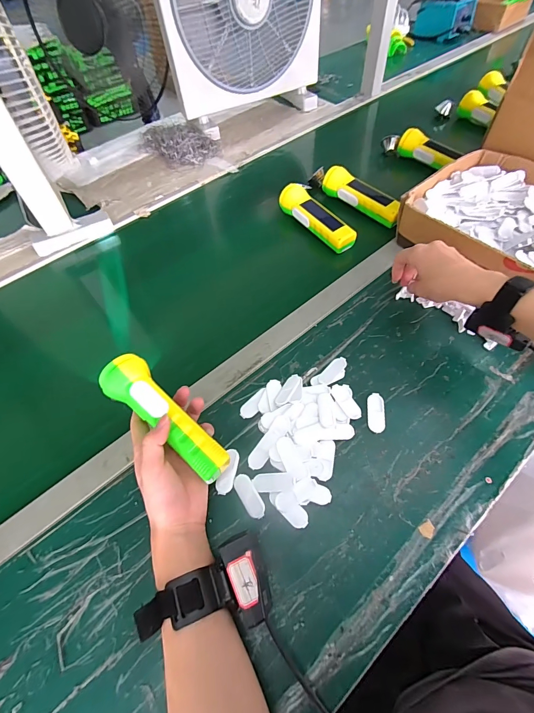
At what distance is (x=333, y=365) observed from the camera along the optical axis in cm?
44.8

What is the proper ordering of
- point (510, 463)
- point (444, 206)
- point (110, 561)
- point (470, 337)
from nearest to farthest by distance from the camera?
point (110, 561), point (510, 463), point (470, 337), point (444, 206)

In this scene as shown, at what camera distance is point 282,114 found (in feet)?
2.858

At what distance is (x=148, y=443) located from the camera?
1.014ft

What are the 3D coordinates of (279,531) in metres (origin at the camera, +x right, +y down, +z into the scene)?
(0.014, 0.185, 0.351)

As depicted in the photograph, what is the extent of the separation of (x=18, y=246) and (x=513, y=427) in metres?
0.856

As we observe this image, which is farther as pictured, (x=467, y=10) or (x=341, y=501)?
(x=467, y=10)

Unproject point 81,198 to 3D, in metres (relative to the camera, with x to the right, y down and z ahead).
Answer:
(-0.394, -0.335, 0.704)

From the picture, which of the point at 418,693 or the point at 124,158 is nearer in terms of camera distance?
the point at 418,693

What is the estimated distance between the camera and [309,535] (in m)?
0.348

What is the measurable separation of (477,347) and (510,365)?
4.5cm

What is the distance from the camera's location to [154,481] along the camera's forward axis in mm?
305

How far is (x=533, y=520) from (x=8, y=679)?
0.764 m

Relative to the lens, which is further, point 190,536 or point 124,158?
point 124,158

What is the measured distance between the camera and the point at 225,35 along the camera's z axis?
0.718 m

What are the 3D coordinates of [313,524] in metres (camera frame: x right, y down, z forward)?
(0.050, 0.178, 0.353)

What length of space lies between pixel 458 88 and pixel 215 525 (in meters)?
1.444

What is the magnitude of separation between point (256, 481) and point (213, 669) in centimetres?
15.8

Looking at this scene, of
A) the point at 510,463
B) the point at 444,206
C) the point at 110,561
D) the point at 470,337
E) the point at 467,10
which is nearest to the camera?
the point at 110,561

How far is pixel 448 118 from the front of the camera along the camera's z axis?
0.823 metres

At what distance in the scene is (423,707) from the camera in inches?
13.89

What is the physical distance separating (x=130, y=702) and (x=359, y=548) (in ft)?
0.798

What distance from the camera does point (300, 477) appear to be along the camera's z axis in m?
0.371
